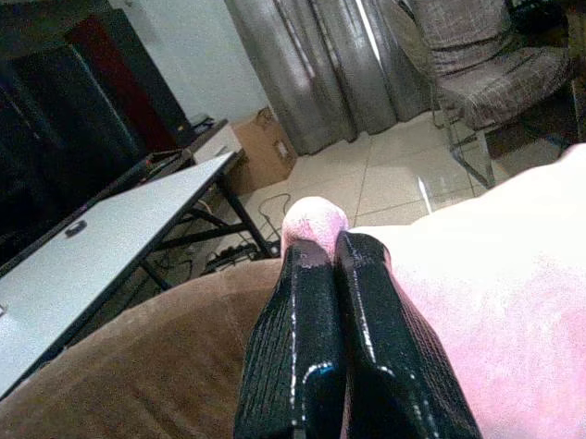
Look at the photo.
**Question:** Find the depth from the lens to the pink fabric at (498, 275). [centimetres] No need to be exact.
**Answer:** The pink fabric at (498, 275) has a depth from the camera of 12 cm.

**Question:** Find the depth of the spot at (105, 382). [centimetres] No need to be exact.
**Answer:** The spot at (105, 382) has a depth from the camera of 48 cm.

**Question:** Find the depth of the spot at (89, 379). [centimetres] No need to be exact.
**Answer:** The spot at (89, 379) has a depth from the camera of 49 cm.

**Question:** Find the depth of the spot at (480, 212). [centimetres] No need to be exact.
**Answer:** The spot at (480, 212) has a depth from the camera of 15 cm.

